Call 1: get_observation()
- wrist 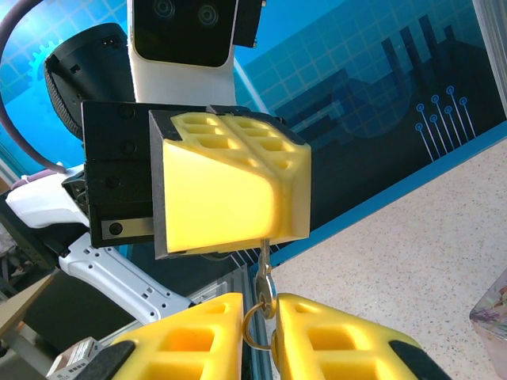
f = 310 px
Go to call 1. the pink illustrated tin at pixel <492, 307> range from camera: 29.8 cm.
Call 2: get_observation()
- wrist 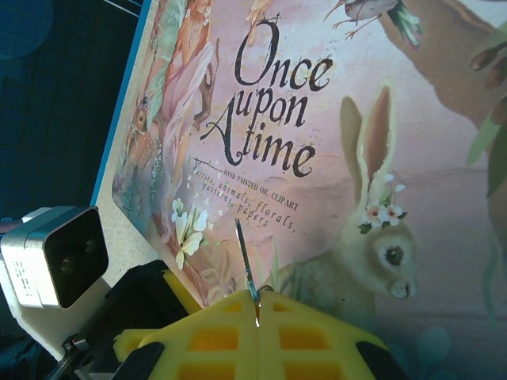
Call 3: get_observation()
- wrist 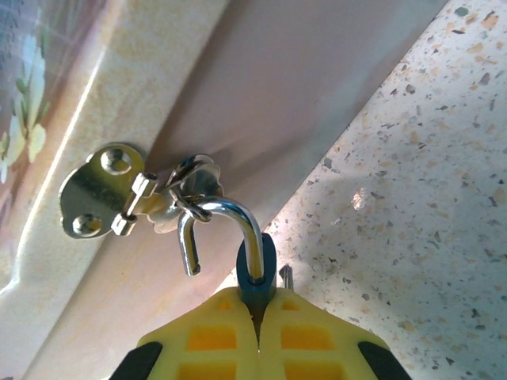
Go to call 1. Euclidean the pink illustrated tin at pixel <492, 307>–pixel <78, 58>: 40.4 cm.
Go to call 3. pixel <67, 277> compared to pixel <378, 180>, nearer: Pixel <67, 277>.
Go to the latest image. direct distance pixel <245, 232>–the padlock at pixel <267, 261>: 1.5 cm.
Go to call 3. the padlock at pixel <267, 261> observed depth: 8.6 cm.
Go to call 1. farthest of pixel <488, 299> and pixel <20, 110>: Pixel <20, 110>.
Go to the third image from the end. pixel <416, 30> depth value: 64.6 cm.
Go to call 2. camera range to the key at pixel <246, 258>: 11.2 cm.
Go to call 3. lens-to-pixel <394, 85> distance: 10.1 cm.
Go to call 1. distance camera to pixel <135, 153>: 13.7 cm.
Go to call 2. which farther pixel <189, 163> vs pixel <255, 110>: Pixel <189, 163>.
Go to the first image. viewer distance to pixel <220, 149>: 8.9 cm.
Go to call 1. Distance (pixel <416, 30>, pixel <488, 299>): 57.3 cm.
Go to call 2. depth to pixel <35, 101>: 54.3 cm.
